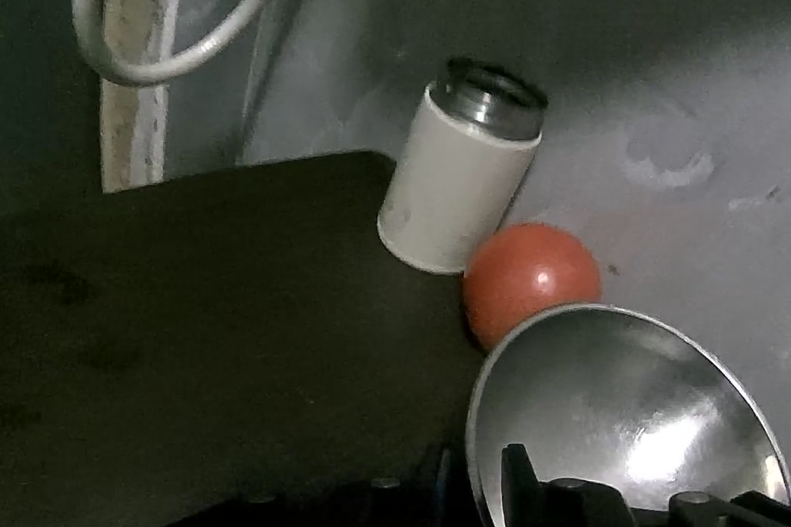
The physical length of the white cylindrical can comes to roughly 4.7 inches.
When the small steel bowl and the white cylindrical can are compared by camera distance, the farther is the white cylindrical can.
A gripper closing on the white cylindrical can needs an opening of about 2.5 inches.
